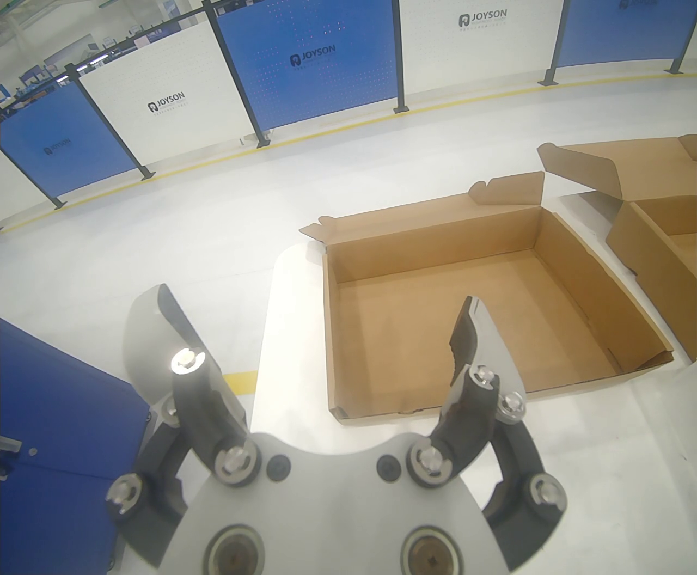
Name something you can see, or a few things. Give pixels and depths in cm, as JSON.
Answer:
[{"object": "cardboard box", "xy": [588, 294], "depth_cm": 29.0}]

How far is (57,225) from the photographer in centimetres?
269.0

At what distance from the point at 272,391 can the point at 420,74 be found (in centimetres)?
307.6

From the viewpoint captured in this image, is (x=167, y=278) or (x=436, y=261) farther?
(x=167, y=278)

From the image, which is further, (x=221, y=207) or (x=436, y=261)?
(x=221, y=207)

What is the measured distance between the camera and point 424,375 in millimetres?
300

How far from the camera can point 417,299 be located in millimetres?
369

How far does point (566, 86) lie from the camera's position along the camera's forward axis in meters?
2.289

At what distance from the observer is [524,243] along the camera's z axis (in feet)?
1.232

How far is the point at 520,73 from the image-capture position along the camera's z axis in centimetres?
235.3

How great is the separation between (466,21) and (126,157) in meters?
3.659

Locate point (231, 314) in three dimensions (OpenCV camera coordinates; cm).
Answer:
(-56.4, 14.8, 138.8)

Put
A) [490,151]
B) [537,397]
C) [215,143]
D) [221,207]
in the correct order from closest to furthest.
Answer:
[537,397] → [490,151] → [221,207] → [215,143]

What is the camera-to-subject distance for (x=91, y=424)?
2.727 feet

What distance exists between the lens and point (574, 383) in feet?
0.859

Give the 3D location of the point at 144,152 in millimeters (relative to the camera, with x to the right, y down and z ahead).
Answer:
(-2171, -1521, 2813)

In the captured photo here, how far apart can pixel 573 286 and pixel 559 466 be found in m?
0.210

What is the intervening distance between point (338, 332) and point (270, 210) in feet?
5.949
